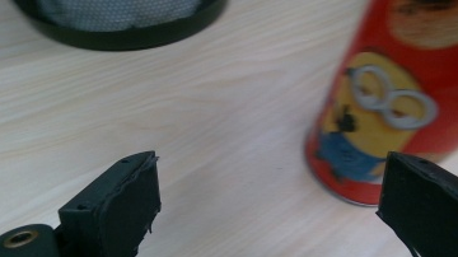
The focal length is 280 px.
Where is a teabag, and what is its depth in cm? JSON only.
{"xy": [84, 15], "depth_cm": 19.8}
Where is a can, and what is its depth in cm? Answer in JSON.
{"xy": [424, 87], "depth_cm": 9.3}
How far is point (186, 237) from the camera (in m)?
0.141
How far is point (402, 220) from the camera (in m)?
0.081
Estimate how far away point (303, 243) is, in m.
0.144
